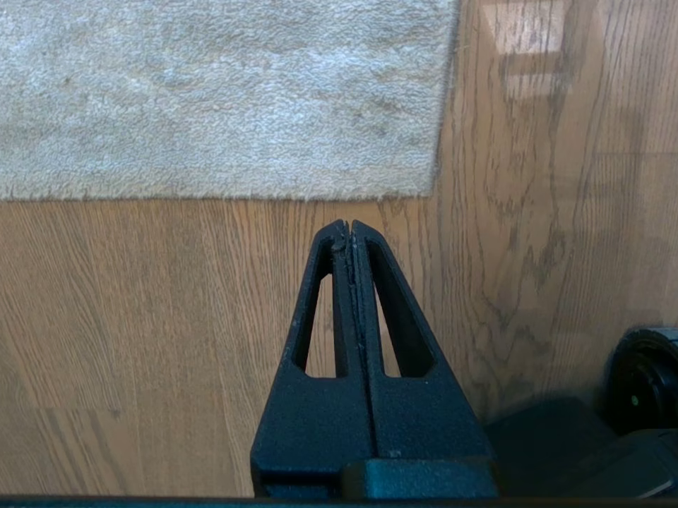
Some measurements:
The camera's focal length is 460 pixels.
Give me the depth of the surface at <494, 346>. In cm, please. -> 53.2
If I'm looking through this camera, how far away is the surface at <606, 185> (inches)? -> 18.0
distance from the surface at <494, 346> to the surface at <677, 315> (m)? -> 0.196
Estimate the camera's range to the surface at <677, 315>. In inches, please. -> 20.4
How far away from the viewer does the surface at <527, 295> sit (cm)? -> 50.6
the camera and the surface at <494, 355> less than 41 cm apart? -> No
